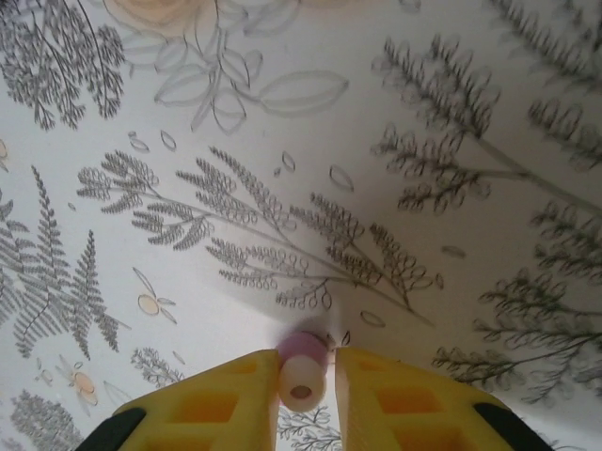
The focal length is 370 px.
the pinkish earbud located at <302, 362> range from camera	10 centimetres
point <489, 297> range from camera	8 centimetres
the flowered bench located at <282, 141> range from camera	9 centimetres
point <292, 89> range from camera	8 centimetres
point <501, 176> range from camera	7 centimetres
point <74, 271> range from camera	13 centimetres
